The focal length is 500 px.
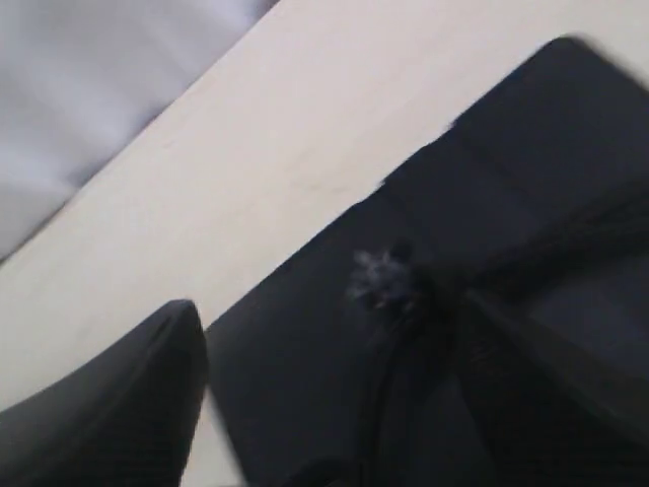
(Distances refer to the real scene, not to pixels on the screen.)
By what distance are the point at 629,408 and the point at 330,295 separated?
0.522 feet

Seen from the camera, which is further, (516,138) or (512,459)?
(516,138)

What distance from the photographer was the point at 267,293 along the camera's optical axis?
0.780ft

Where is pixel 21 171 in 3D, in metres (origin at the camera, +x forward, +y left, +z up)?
(0.383, 0.228, 0.037)

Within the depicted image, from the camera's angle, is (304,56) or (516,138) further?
(304,56)

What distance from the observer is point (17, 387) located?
381 mm

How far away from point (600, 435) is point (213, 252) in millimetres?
310

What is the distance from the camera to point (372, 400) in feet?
0.644

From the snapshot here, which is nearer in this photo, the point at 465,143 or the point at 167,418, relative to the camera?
the point at 167,418

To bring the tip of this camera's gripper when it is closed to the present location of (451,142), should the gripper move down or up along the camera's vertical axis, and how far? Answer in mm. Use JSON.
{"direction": "up", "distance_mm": 67}

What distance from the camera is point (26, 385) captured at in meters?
0.378

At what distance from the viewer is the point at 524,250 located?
0.632 ft

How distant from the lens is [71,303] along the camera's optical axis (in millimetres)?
393

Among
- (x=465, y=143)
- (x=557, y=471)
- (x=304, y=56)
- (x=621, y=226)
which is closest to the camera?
(x=557, y=471)

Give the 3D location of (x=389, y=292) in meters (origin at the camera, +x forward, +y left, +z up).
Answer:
(0.210, -0.028, -0.030)

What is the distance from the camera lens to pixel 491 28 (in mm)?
320

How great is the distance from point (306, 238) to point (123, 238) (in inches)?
6.57

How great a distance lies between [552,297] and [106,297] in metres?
0.315

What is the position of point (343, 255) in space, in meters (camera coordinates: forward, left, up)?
(0.227, -0.009, -0.016)

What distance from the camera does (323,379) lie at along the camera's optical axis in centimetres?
20.7

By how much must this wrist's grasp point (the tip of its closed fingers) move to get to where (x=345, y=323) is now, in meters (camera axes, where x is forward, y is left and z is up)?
(0.093, -0.008, -0.012)

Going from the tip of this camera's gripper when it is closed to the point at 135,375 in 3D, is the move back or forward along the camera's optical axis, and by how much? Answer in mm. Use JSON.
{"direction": "back", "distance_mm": 36}

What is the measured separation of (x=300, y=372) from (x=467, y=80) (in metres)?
0.207

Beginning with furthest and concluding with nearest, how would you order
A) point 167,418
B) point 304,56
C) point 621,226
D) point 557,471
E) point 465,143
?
1. point 304,56
2. point 465,143
3. point 621,226
4. point 167,418
5. point 557,471

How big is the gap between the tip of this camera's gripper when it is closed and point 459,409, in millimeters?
90

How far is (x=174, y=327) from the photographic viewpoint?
10.1cm
